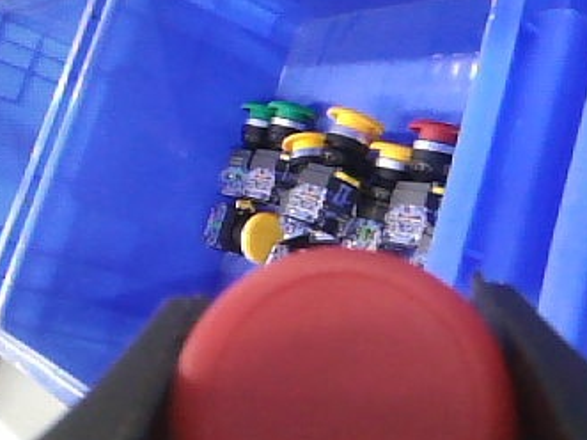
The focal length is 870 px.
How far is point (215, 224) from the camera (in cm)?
65.6
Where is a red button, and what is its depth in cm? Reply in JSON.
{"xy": [346, 419], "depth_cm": 9.4}
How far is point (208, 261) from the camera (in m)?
0.676
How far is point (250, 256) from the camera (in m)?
0.614
